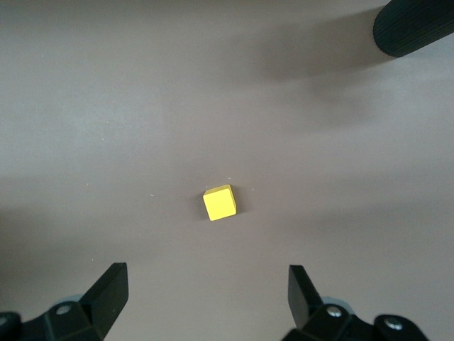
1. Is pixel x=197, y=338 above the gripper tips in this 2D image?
nope
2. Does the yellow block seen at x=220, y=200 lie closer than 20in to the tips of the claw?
yep
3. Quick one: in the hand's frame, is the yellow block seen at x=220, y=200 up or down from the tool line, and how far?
down: 1.2in
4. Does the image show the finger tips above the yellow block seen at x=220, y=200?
nope
